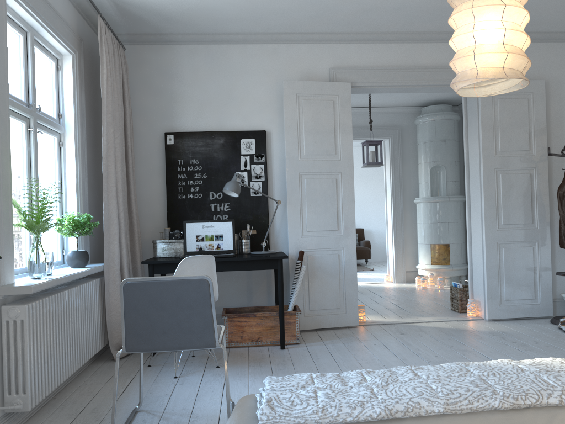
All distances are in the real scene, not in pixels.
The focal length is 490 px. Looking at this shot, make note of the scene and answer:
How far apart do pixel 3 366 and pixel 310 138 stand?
10.1 feet

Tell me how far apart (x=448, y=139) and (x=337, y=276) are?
379 cm

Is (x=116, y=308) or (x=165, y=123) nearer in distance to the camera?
(x=116, y=308)

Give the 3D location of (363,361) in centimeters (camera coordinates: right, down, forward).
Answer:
(59, 102, 356)

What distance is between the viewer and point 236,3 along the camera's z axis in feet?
13.0

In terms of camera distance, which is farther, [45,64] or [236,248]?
[236,248]

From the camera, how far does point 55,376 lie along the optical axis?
284 cm

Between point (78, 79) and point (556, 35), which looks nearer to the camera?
point (78, 79)

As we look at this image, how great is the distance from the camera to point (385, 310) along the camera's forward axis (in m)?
5.52

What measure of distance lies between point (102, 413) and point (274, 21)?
11.2 ft

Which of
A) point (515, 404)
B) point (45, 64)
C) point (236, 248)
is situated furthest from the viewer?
point (236, 248)

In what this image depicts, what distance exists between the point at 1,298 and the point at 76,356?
877mm

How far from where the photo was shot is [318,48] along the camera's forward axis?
4742 millimetres

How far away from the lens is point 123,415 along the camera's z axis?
268cm

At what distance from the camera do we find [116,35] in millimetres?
4515

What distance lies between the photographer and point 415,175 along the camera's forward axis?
7908 millimetres

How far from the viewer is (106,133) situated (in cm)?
372

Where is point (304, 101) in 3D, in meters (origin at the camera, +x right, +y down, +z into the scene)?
(0.21, -1.11, 4.58)

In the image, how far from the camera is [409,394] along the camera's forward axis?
1.18 metres

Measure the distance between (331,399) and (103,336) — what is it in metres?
3.05

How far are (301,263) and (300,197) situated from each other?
0.61 metres

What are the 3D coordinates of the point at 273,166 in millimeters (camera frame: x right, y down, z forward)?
(-82, -524, 4704)

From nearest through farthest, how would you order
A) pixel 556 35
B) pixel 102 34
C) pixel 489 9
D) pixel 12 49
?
1. pixel 489 9
2. pixel 12 49
3. pixel 102 34
4. pixel 556 35
